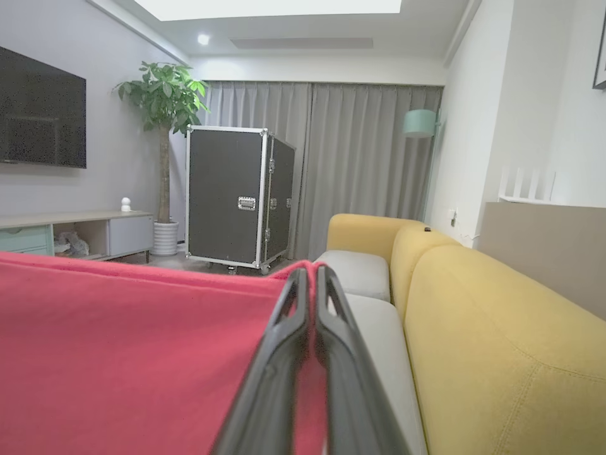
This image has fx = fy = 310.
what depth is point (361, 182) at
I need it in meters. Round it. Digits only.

3.6

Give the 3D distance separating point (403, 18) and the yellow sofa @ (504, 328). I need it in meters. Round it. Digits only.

3.0

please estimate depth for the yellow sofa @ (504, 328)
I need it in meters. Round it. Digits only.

0.5

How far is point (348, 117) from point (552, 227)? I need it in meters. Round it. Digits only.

2.9

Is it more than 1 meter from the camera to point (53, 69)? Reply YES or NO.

YES

